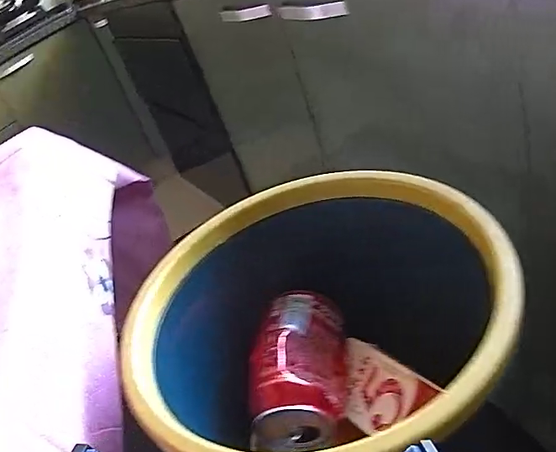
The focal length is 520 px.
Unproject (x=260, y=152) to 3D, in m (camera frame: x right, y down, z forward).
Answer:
(-0.035, -0.156, 1.085)

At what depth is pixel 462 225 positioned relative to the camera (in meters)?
0.299

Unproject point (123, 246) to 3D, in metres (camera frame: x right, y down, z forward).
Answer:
(-0.200, 0.023, 0.650)

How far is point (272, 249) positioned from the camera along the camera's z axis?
38.0cm

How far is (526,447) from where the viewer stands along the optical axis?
72.1cm

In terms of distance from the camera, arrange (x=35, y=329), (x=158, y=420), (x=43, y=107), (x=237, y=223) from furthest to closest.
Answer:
1. (x=43, y=107)
2. (x=237, y=223)
3. (x=35, y=329)
4. (x=158, y=420)

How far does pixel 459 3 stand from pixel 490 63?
0.062 m

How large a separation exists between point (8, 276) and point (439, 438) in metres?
0.285

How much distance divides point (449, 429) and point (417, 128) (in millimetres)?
461

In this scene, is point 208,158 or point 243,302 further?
point 208,158

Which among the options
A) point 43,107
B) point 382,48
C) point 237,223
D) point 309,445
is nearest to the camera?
point 309,445

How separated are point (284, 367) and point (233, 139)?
91.3 cm

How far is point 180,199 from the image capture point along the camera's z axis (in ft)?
5.758

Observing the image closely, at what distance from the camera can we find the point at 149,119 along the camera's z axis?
5.944 ft

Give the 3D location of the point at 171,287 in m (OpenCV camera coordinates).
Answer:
(-0.071, 0.040, 0.339)

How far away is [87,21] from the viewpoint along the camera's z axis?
1697 mm

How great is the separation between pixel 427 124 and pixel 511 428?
52.6 cm

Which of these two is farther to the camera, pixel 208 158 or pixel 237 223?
pixel 208 158

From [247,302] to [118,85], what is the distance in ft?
5.533

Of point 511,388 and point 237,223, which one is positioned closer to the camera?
point 237,223

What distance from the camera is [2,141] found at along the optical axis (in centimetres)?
168.1

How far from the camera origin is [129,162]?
1.983 meters

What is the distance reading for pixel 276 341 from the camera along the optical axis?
33.8 cm
